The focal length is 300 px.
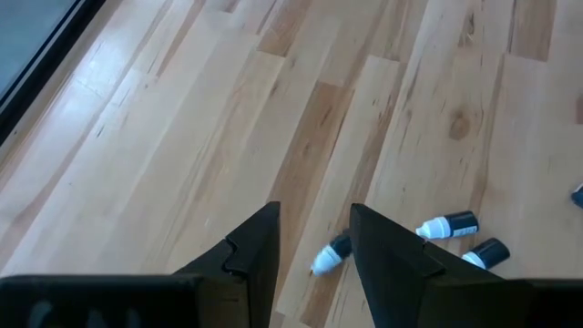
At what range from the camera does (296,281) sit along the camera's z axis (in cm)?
26.0

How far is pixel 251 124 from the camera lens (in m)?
0.317

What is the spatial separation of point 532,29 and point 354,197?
0.275m

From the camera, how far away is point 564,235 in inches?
9.88

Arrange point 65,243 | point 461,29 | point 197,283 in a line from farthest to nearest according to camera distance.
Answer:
point 461,29, point 65,243, point 197,283

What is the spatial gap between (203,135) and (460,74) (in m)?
0.282

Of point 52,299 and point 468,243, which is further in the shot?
point 468,243

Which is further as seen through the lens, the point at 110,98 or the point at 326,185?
the point at 110,98

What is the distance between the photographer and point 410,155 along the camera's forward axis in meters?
0.288

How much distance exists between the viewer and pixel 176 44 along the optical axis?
1.197ft

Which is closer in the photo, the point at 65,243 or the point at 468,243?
the point at 468,243

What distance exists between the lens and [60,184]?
0.315 metres

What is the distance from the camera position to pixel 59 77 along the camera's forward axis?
1.194 ft

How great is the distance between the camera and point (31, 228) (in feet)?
0.989

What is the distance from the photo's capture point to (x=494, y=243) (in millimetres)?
241

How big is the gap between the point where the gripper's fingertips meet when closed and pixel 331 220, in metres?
0.170

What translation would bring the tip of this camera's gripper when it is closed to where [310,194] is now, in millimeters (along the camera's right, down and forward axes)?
(6, 8, 176)

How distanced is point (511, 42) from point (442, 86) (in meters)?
0.096

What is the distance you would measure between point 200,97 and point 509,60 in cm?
33.8

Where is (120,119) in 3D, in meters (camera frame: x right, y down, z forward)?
(-0.198, -0.054, 0.336)

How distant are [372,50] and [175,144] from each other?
24.2cm

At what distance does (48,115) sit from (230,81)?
0.726ft

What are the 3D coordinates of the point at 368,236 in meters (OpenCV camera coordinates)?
(0.022, 0.021, 0.088)

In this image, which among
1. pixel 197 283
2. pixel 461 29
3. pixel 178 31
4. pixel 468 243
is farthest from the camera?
pixel 178 31

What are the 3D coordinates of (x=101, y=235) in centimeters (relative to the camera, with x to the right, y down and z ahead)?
(-19.1, 6.9, 29.2)

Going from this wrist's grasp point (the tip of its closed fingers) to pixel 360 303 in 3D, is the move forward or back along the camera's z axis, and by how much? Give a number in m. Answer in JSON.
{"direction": "forward", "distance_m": 0.140}

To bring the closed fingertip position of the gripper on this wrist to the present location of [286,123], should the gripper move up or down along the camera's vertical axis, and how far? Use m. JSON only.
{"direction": "up", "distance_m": 0.065}
